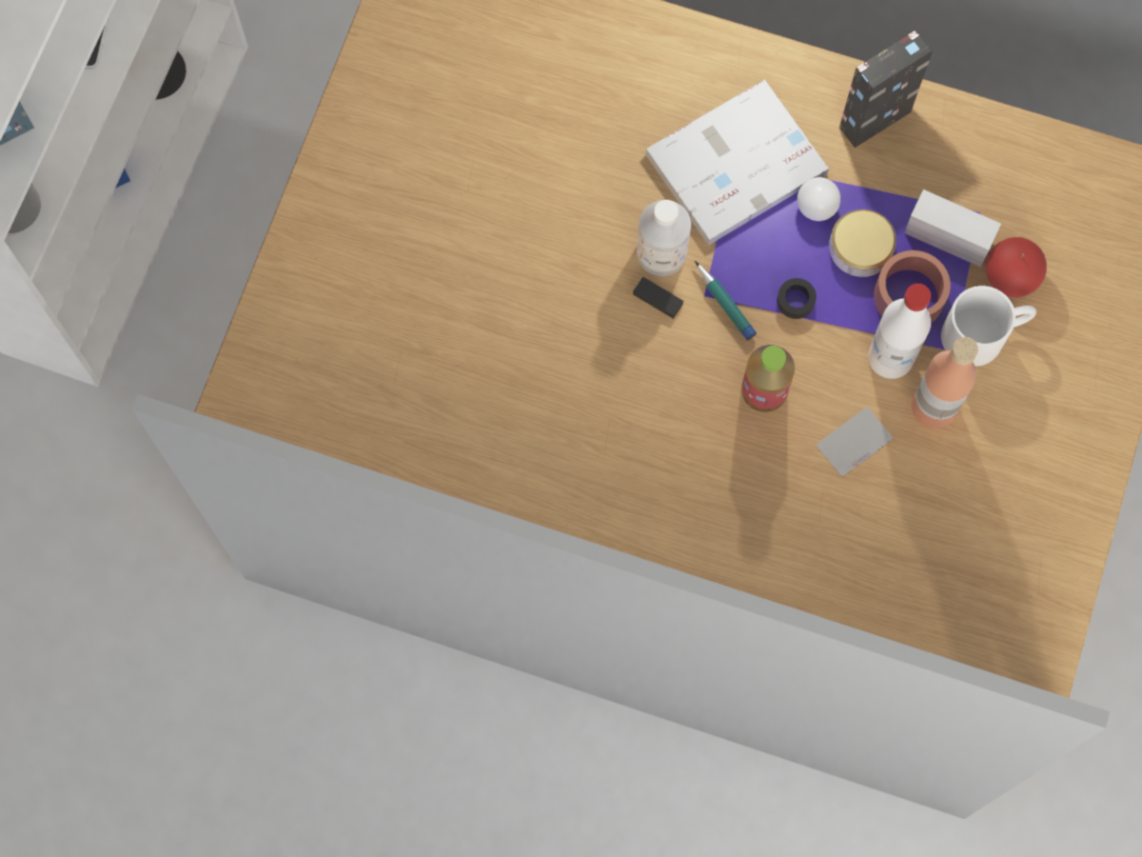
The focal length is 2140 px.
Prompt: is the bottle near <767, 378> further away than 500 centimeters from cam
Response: no

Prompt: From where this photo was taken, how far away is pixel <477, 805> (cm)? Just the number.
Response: 331

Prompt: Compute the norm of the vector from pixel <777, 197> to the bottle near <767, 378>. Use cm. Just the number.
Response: 29

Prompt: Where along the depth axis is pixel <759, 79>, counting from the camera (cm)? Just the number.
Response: 291

